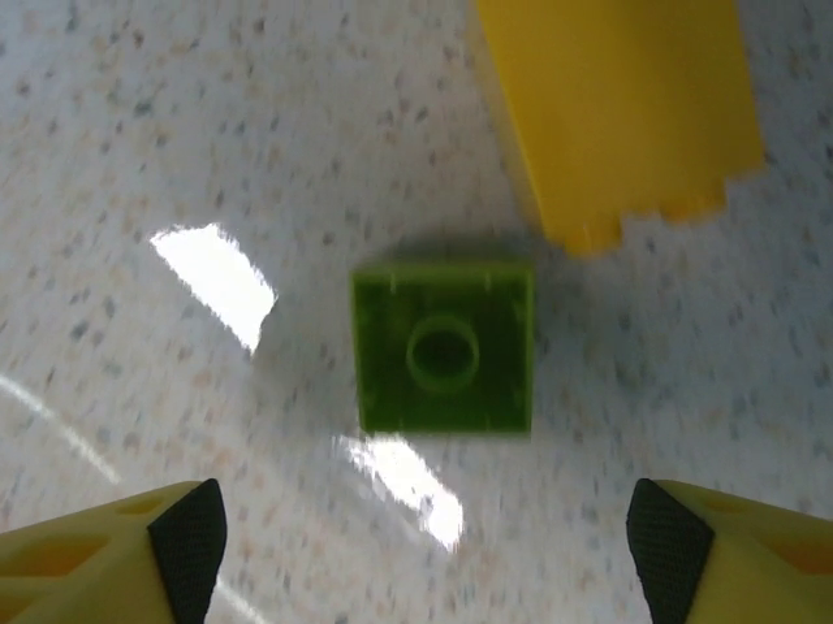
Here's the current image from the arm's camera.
> Would choosing the smooth yellow lego at (618, 117) be an error if the request was for whichever of the smooth yellow lego at (618, 117) and the square single-stud green lego at (443, 350) is further right in the image?
no
> Consider two statements: the square single-stud green lego at (443, 350) is to the right of the smooth yellow lego at (618, 117), and the square single-stud green lego at (443, 350) is to the left of the smooth yellow lego at (618, 117). Which statement holds, the second claim or the first claim?
the second claim
